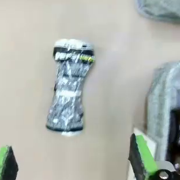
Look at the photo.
The surface at (35, 168) sits 0.343 m from the camera.
In the comparison between the black can at (71, 87) and the table at (21, 35), the closer to the camera is the black can.
Between the surface at (68, 130) and the surface at (2, 69), the one closer to the camera is the surface at (68, 130).
The surface at (174, 102) lies at roughly 0.296 m from the camera.
From the lens, the surface at (119, 99) is about 0.312 m away.
